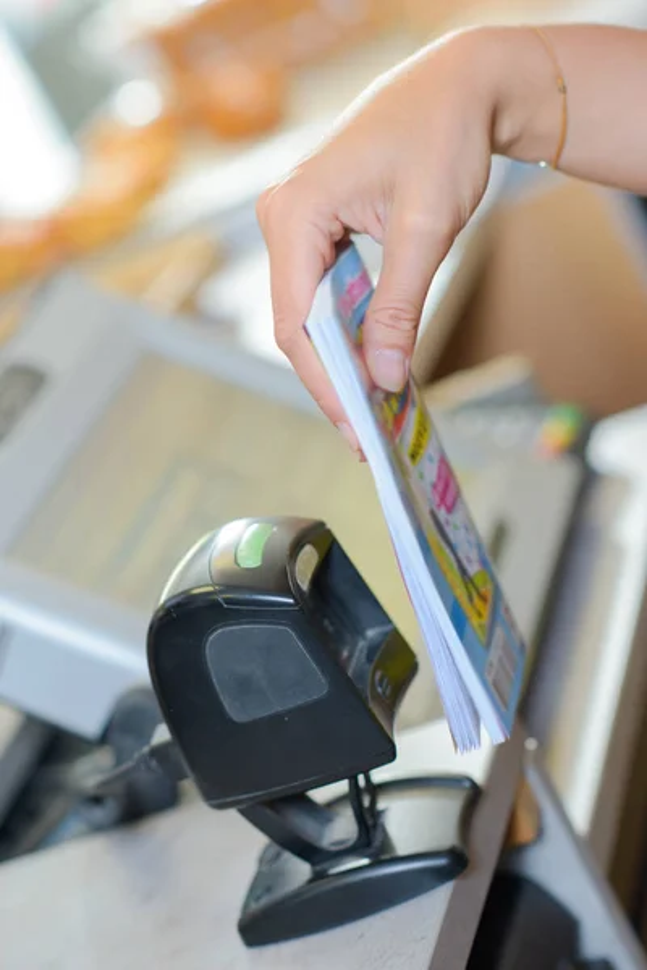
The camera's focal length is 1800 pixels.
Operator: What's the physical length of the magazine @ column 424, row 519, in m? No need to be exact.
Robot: 0.18 metres
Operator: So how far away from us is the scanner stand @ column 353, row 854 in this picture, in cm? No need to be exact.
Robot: 68 centimetres
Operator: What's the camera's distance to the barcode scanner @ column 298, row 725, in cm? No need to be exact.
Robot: 64 centimetres
